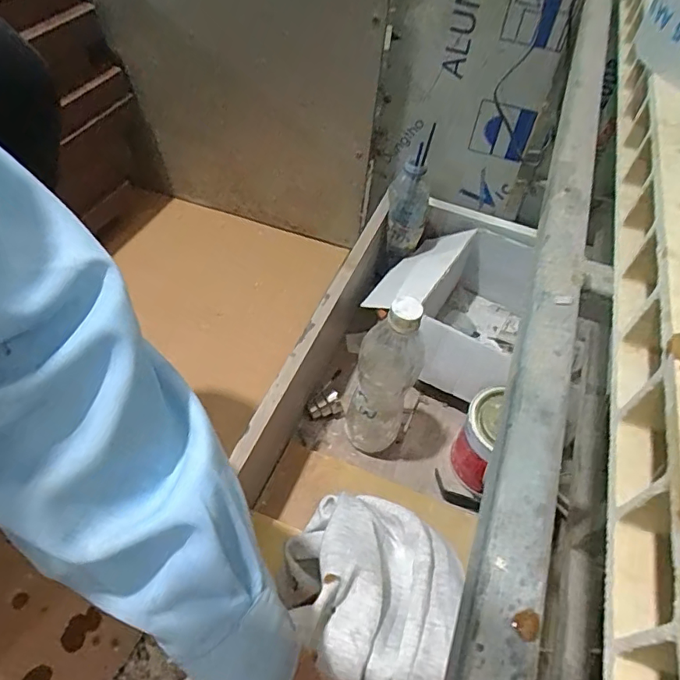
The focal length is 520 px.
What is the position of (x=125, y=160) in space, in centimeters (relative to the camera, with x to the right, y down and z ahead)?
(-39.2, -32.8, 94.2)

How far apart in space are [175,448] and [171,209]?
81.5 centimetres

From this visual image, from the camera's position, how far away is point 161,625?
266 millimetres

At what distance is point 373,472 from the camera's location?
0.66 metres

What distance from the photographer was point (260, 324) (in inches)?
43.44

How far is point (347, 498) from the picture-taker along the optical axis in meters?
0.52

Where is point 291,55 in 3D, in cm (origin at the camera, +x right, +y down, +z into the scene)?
(-6.7, -38.9, 70.7)

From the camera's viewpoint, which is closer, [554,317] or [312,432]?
[554,317]

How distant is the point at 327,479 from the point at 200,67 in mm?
621

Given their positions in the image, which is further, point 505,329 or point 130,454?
point 505,329

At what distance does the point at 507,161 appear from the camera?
740 mm

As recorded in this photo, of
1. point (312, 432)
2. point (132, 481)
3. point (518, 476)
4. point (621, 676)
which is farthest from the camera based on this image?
point (312, 432)

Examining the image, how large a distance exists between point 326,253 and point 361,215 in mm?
109

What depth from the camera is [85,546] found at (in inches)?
9.16

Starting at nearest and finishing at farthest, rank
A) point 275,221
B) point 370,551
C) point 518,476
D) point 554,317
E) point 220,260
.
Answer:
point 518,476, point 554,317, point 370,551, point 275,221, point 220,260

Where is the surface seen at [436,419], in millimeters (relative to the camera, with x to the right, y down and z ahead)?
(133, 111, 716)

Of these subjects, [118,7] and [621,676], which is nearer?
[621,676]

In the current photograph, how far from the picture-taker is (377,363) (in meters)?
0.54

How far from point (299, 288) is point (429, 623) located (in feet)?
2.34

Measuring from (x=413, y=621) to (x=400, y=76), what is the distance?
703 millimetres

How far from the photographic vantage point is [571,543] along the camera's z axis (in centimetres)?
41.1

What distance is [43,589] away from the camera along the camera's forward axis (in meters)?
0.55

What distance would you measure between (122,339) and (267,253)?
79.4 centimetres
